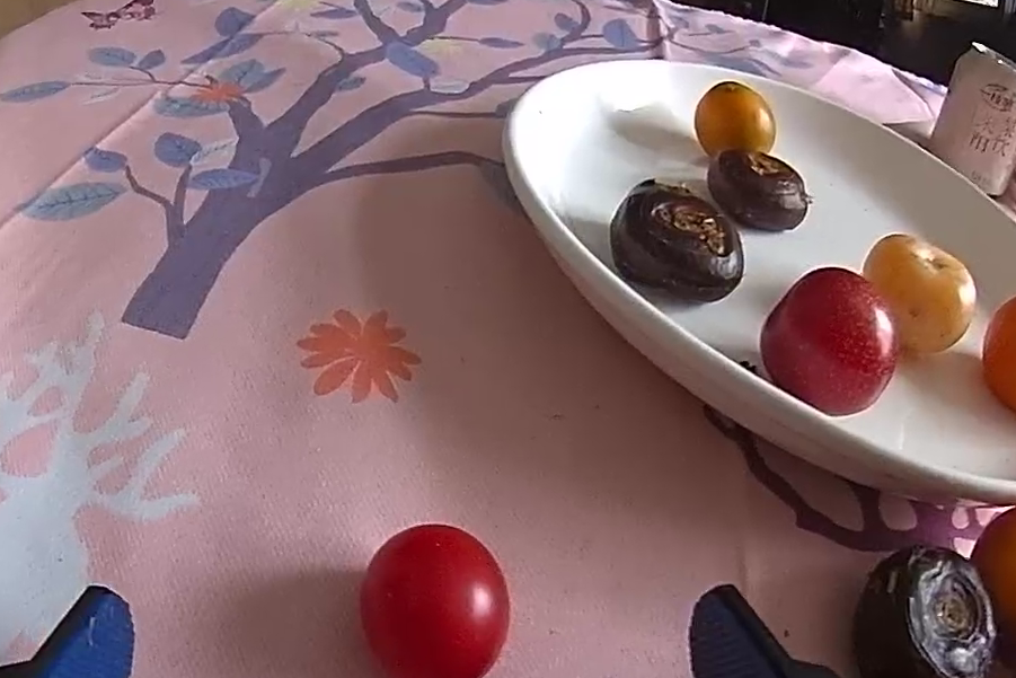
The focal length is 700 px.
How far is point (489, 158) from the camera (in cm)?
26.4
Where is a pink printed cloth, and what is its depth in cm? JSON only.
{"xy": [195, 299], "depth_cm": 20.2}
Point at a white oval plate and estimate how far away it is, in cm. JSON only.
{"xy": [597, 131], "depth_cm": 25.8}
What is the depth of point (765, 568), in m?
0.148
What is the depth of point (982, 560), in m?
0.128
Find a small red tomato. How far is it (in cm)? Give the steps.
Position in the image: (433, 589)
Edges: (360, 609), (509, 609)
Apparent size = 509 - 360 = 149 px
Actual size: about 2.7 cm
Distance from the camera = focal length * actual size / apparent size = 700 * 2.7 / 149 = 12.7 cm
